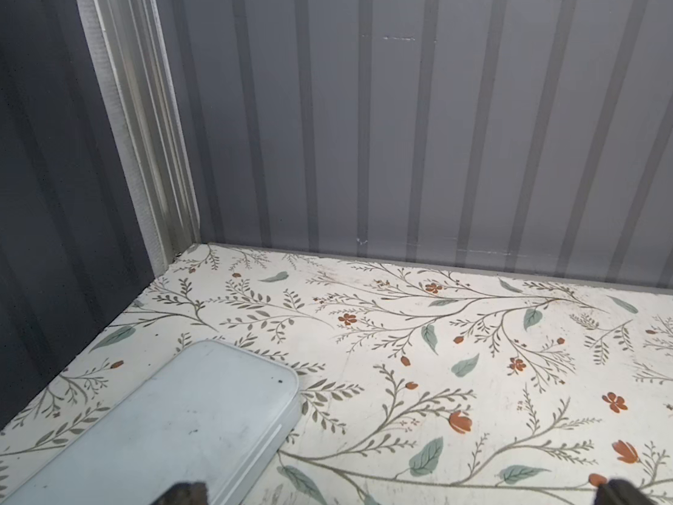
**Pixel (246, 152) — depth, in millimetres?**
451 mm.

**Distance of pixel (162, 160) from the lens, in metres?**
0.456 m.

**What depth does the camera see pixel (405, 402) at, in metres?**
0.274 m.

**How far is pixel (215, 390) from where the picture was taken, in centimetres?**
25.3 cm.

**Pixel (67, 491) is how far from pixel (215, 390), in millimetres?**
77 mm.

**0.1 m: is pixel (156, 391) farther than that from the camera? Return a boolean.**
True

